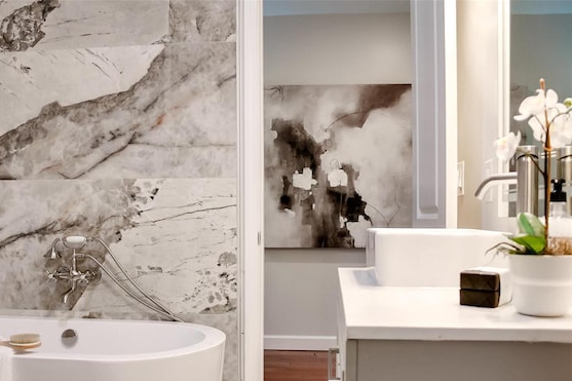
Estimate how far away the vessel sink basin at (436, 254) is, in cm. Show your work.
Endpoints: (366, 257), (507, 258)
Real size ≈ 29.8 cm
Size in pixels = √((507 - 366)² + (258 - 257)²) = 141 px
Focal length ≈ 540 px
Depth = focal length · real size / size in pixels = 540 · 29.8 / 141 = 114.1 cm
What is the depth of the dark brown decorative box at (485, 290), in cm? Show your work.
Endpoints: (459, 287), (511, 287)
Real size ≈ 8.5 cm
Size in pixels = 511 - 459 = 52 px
Depth = focal length · real size / size in pixels = 540 · 8.5 / 52 = 88.3 cm
